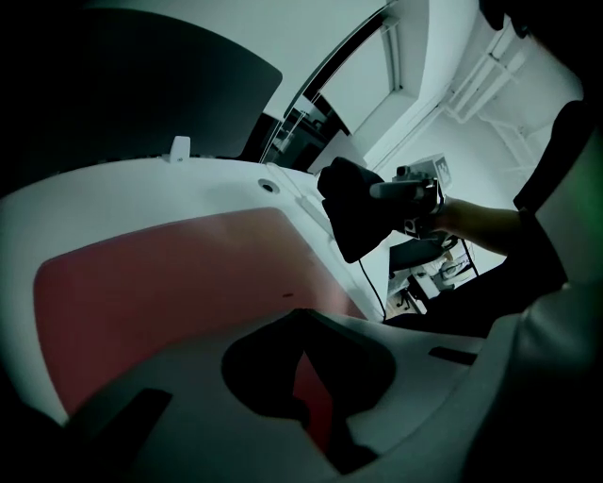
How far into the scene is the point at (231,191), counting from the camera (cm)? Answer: 26
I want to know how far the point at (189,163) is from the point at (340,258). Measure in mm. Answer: 417
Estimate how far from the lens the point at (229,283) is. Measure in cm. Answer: 16
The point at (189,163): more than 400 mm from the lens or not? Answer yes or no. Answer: No.
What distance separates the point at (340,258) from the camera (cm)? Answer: 35
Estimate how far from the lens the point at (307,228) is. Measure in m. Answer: 0.35
